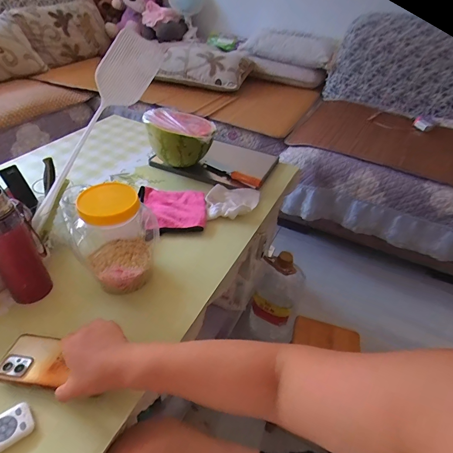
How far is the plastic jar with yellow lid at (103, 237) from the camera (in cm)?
57.6
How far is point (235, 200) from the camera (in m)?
0.802
